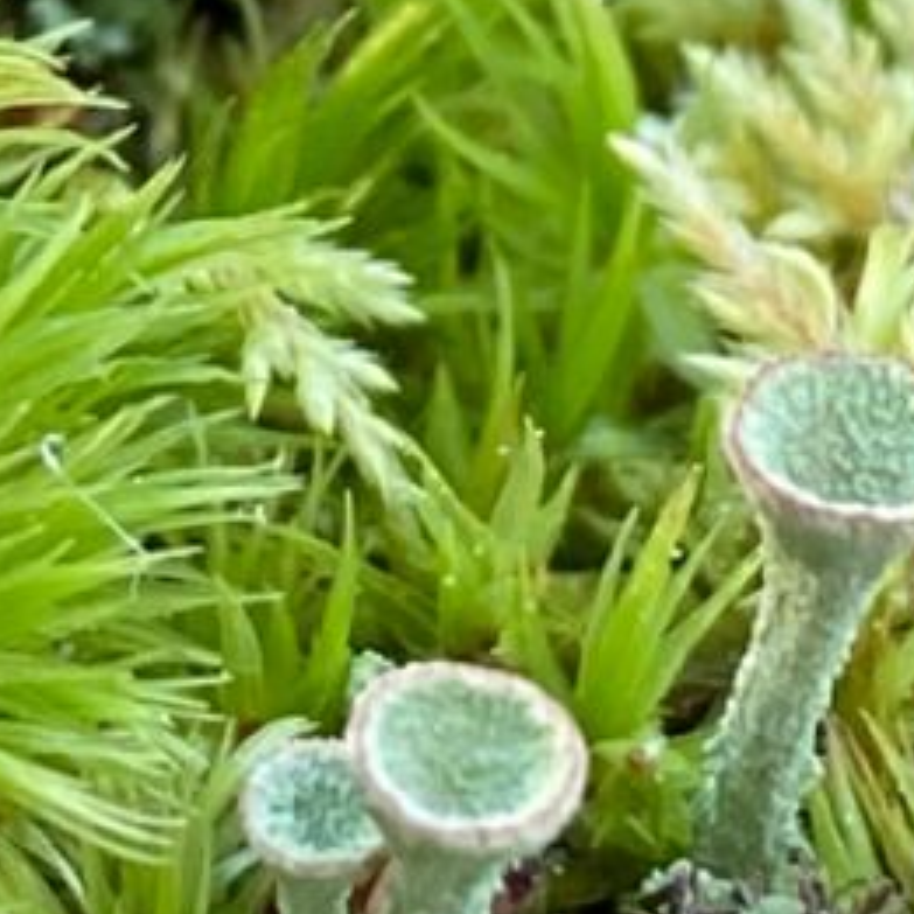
true length of the small lichen cup at (821, 569) (centimeters):
1.2
the small lichen cup at (821, 569) camera depth (centimeters):
10.7
